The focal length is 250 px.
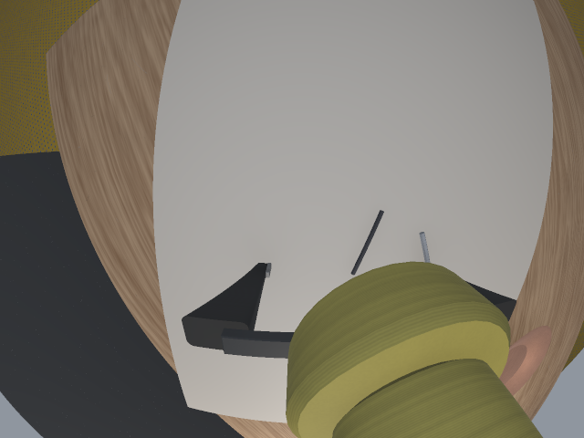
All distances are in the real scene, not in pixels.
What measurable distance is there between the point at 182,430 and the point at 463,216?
650 millimetres

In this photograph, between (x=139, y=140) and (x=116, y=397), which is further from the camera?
(x=116, y=397)

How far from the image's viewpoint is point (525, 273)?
172 millimetres

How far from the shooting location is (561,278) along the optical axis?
0.178m

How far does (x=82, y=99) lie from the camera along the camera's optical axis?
14.0 cm

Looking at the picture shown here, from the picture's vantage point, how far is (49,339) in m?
0.215

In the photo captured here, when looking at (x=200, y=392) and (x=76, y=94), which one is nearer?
(x=76, y=94)

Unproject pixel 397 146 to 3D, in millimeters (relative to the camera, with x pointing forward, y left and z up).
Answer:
(148, -70, 48)

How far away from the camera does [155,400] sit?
1.186 ft

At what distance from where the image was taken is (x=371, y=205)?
0.158 meters

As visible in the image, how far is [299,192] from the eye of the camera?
15.6cm

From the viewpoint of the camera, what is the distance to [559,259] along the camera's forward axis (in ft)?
0.562

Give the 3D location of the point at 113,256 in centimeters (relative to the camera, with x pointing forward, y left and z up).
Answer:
(17.2, 15.5, -3.3)

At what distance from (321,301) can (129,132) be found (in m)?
0.176

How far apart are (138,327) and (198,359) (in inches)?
14.16

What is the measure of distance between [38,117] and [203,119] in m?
2.068

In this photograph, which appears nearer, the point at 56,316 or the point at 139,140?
the point at 139,140
